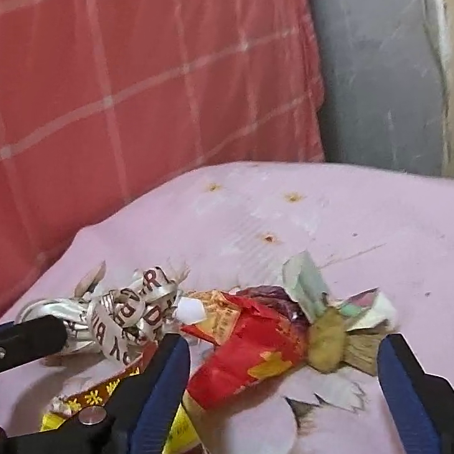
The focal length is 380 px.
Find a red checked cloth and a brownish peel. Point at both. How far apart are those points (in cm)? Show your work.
Red checked cloth: pixel (65, 88), depth ≈ 25.1 cm
Brownish peel: pixel (329, 340), depth ≈ 15.3 cm
Difference in the image plane ≈ 24.9 cm
Depth difference = 25.1 - 15.3 = 9.8 cm
Total distance = √(difference in the image plane² + depth difference²) = √(24.9² + 9.8²) = 26.8 cm
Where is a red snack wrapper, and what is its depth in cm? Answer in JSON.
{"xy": [258, 355], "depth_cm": 13.4}
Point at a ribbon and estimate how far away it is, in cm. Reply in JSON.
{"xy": [133, 312], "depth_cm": 15.8}
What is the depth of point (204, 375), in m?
0.129
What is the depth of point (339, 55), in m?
0.613
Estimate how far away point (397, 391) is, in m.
0.098
